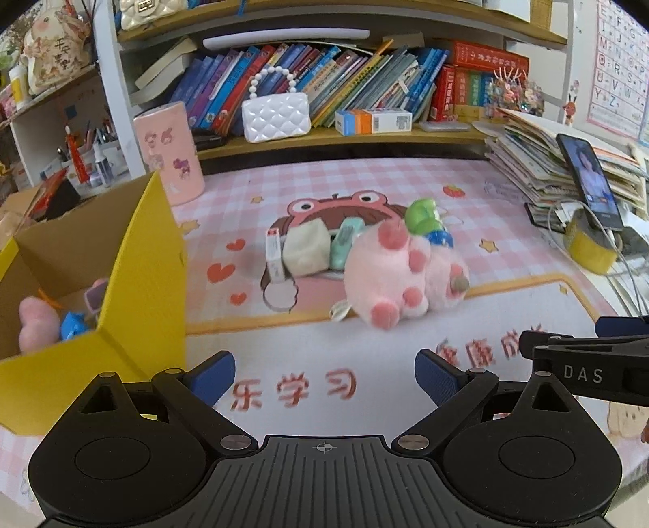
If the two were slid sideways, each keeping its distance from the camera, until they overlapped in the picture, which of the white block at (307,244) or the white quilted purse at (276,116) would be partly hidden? the white quilted purse
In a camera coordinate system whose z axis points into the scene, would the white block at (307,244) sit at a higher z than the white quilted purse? no
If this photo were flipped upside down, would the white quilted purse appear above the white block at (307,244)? no
